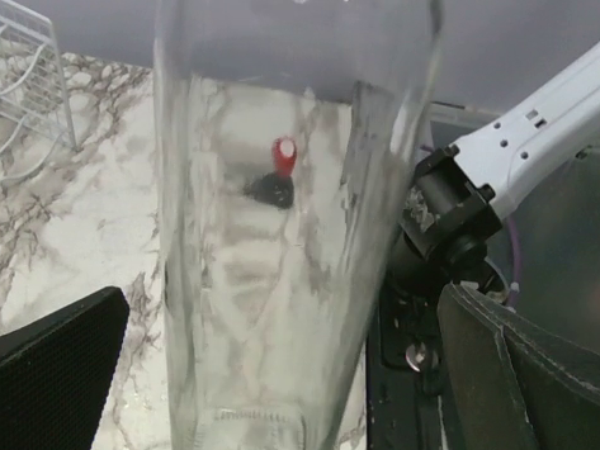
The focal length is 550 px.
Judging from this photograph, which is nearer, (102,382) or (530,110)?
(102,382)

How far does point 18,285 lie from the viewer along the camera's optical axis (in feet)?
1.524

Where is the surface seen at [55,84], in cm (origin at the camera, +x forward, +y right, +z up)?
(62.6, -27.8, 16.0)

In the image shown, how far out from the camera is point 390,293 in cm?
52.5

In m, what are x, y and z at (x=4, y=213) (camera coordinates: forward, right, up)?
(0.507, -0.272, 0.010)

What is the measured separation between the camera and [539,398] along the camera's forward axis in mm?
89

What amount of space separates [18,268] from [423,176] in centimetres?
35.3

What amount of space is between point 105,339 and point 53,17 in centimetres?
66.0

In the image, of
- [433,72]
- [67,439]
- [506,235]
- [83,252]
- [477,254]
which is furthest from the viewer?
[433,72]

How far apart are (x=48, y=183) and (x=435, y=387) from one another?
0.411 metres

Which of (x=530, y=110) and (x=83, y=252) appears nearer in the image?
(x=530, y=110)

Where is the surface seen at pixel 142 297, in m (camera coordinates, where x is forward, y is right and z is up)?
(0.480, -0.137, -0.063)

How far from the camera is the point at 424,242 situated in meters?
0.440

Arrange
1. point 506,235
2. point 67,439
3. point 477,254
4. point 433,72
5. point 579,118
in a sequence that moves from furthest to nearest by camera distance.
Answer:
point 433,72 → point 506,235 → point 477,254 → point 579,118 → point 67,439

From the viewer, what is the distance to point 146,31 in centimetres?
68.0

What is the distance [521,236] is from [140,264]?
414 millimetres

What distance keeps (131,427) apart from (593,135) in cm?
41.3

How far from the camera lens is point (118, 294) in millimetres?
146

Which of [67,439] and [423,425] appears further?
[423,425]

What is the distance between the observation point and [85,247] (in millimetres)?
500

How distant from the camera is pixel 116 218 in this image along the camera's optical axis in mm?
527

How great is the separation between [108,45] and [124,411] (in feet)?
1.560

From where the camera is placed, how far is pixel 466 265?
0.448 meters
